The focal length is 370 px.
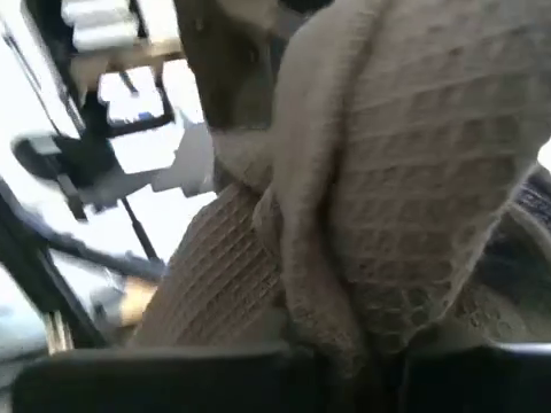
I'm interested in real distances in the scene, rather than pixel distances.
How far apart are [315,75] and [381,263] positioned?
36 millimetres

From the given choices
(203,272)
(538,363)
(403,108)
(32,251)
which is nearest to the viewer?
(538,363)

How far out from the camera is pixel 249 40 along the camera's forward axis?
13.0 cm

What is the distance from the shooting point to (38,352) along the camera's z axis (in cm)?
55.2

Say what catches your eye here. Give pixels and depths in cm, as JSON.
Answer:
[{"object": "grey towel", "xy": [356, 310], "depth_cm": 6.8}]

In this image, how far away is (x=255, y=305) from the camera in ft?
0.299

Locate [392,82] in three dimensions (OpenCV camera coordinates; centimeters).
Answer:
(1.9, -2.0, 6.0)

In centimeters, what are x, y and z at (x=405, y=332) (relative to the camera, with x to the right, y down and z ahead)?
(2.3, 2.2, 6.3)

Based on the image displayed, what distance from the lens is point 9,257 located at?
390 mm

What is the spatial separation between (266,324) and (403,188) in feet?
0.110

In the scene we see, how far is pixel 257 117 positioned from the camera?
142mm

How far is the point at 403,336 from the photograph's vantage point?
0.205ft

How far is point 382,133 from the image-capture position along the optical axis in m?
0.061

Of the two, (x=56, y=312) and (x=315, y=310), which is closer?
(x=315, y=310)

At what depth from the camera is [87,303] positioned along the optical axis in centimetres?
45.4

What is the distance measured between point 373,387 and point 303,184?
4.0cm

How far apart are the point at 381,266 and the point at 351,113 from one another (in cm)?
2.7

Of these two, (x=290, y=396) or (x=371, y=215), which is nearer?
(x=290, y=396)
